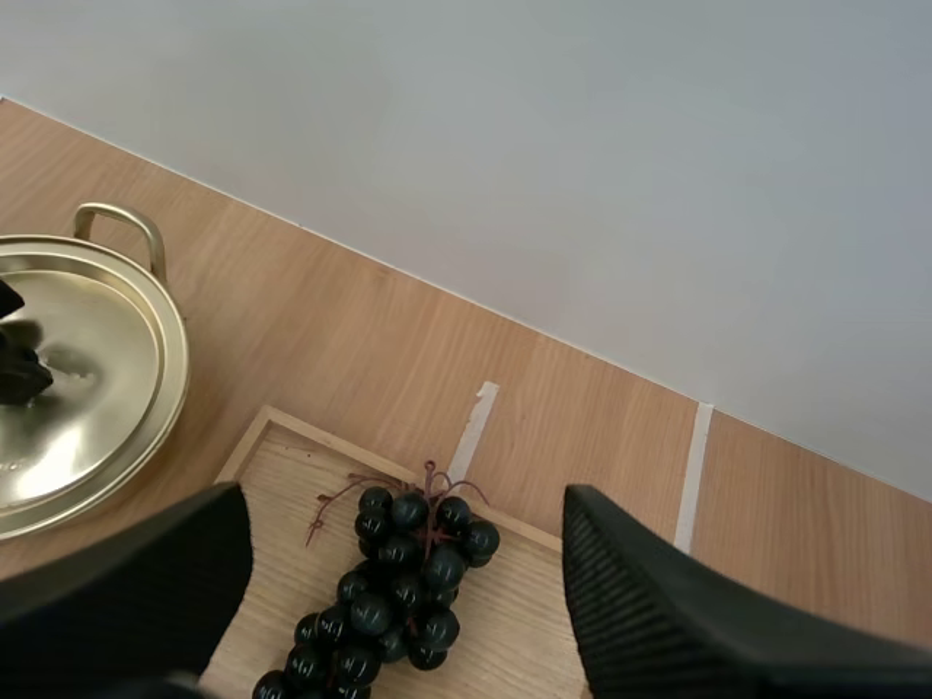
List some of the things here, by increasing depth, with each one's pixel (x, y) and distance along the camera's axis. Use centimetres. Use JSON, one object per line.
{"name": "metal pot with lid", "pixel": [105, 335], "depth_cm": 30.6}
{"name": "black grape bunch", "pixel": [417, 546], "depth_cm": 30.8}
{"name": "wooden tray", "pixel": [516, 640], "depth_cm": 33.4}

